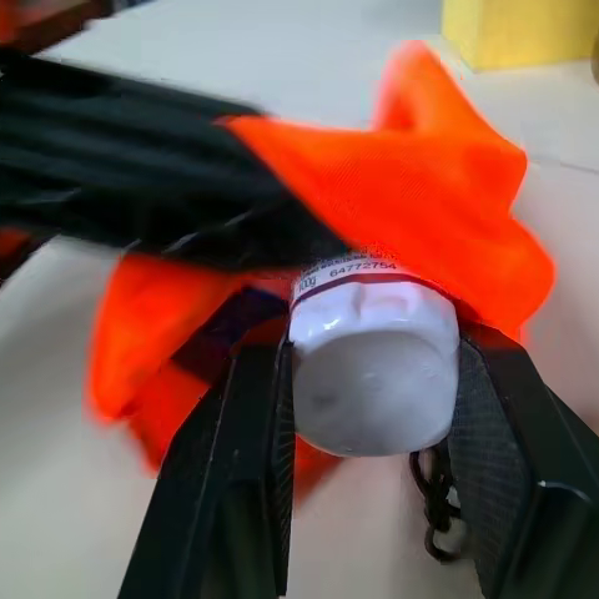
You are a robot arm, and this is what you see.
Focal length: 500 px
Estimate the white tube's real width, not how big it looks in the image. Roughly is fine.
3 cm.
